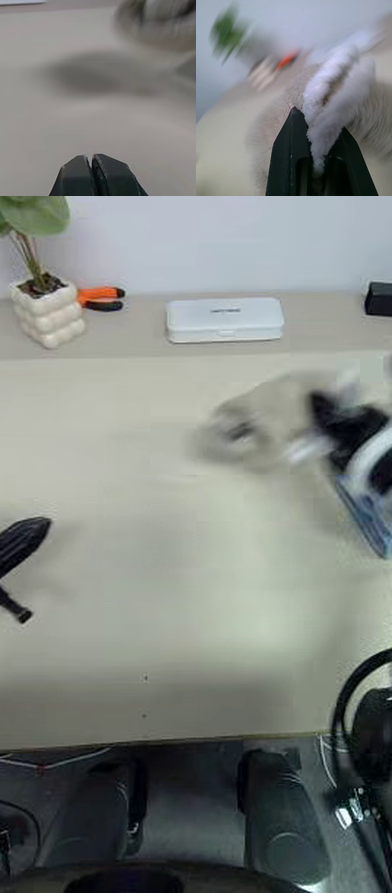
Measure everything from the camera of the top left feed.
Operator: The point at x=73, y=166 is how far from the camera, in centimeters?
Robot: 9 centimeters
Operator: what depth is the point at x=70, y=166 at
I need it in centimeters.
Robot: 9 centimeters
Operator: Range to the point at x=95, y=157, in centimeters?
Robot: 9 centimeters
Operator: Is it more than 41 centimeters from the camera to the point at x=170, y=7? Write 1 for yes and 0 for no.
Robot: 0
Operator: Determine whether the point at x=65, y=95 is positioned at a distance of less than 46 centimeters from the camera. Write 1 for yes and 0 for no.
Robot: 1
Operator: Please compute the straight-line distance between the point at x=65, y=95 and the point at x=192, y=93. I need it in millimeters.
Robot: 147 millimeters
